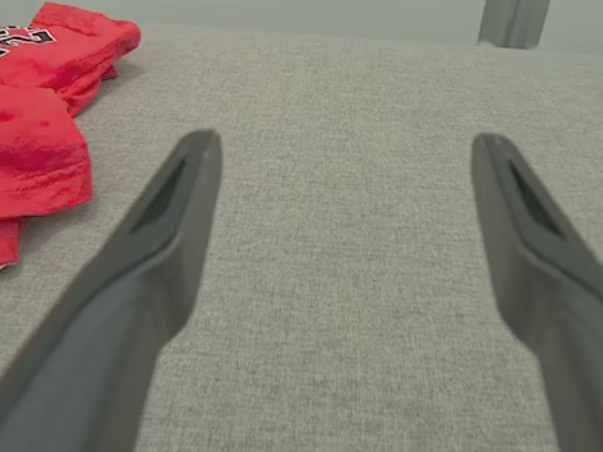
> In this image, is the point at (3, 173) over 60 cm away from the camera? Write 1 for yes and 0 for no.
0
